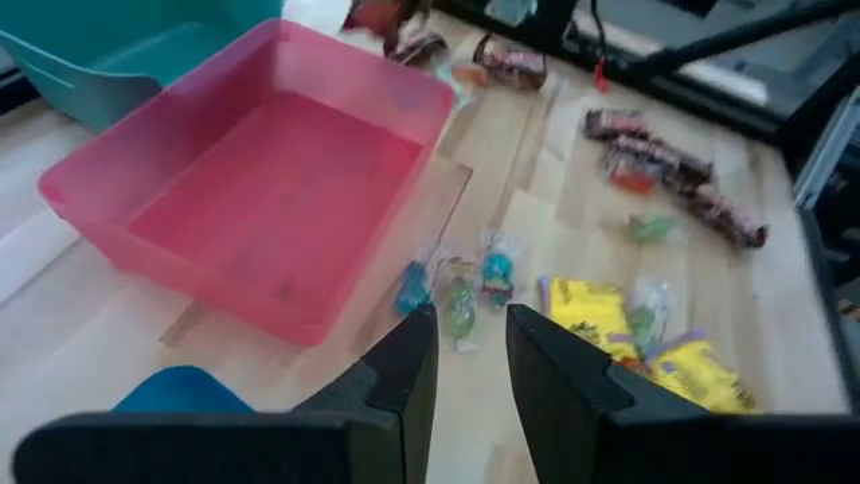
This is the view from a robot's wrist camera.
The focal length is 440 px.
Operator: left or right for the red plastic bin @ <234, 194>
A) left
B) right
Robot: A
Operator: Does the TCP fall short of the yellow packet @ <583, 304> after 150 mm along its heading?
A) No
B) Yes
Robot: B
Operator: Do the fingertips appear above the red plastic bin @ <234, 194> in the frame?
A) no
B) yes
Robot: A
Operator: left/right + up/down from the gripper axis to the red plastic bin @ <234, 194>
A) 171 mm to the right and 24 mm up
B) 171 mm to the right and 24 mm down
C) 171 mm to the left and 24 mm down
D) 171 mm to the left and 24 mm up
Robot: C
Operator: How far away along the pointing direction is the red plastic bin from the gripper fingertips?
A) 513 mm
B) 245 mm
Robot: B
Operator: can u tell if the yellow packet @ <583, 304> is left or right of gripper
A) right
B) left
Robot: A
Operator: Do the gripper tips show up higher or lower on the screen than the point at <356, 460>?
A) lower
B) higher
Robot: B
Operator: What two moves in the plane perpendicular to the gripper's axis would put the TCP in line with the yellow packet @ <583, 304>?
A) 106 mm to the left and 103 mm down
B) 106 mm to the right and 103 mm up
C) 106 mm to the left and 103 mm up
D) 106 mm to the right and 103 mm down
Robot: D
